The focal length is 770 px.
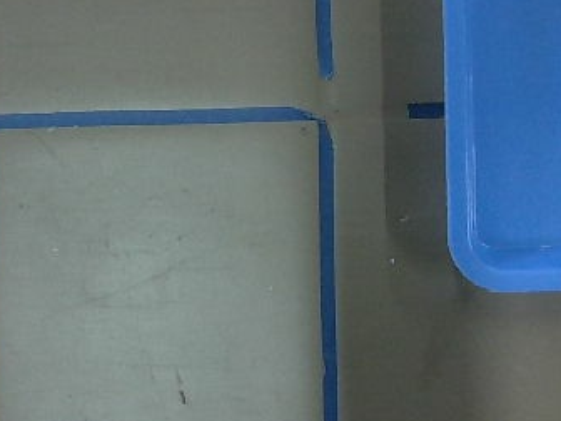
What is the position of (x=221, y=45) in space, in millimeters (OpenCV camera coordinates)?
(-40, -111, 516)

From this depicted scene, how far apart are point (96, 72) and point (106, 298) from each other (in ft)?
0.508

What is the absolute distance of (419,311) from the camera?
21.31 inches

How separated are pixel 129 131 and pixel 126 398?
0.610 feet

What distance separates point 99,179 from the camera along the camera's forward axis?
1.733ft

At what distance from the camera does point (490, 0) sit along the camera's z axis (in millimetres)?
512

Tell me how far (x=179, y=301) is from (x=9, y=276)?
0.389ft

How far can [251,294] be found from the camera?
0.539 meters

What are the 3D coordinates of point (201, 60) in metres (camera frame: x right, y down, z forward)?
(-0.054, -0.101, 0.518)

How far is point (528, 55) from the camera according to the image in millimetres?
518

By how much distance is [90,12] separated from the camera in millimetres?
513

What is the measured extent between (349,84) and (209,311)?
0.602ft

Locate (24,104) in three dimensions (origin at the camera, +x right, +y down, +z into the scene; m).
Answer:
(-0.174, -0.072, 0.521)

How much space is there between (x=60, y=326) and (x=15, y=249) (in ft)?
0.202

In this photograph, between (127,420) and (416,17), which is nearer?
(416,17)

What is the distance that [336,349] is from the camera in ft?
1.787

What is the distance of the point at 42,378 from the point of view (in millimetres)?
547

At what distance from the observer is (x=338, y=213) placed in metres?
0.532

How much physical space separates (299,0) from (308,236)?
160mm

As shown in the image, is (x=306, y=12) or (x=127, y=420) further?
(x=127, y=420)
